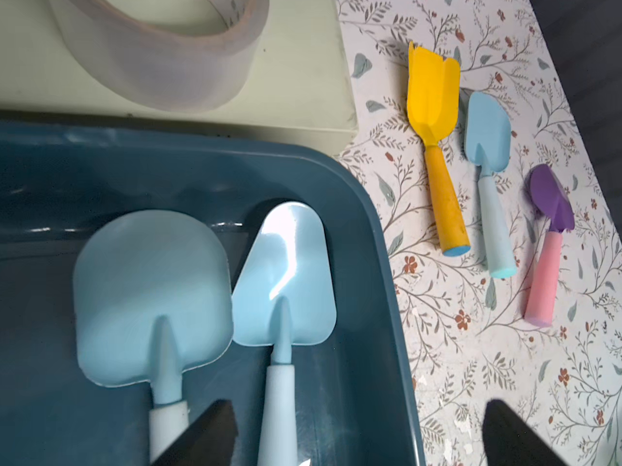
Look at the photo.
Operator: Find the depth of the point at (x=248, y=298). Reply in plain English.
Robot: It's about 8.6 inches away.
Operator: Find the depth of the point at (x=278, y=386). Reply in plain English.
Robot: It's about 8.2 inches away.
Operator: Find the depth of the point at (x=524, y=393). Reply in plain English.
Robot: It's about 12.1 inches away.
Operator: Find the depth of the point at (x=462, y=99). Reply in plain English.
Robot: It's about 14.2 inches away.
